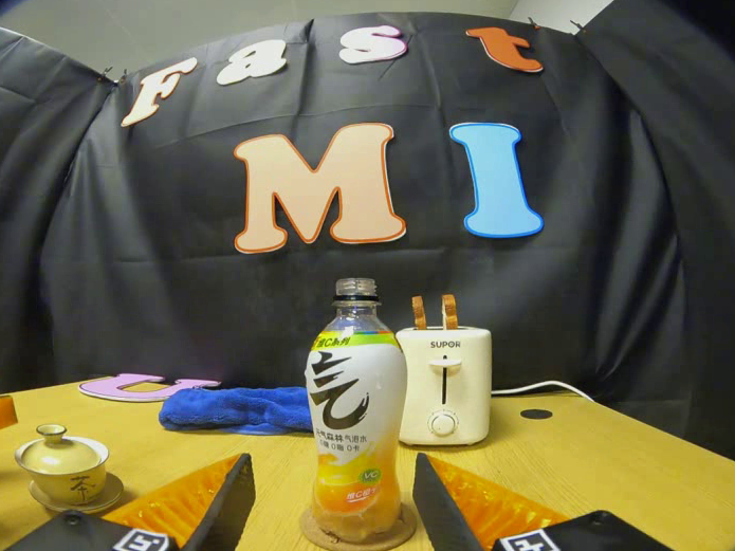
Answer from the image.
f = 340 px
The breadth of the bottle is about 0.058 metres.
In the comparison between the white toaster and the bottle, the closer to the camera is the bottle.
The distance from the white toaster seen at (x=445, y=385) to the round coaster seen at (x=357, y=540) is 0.262 metres.
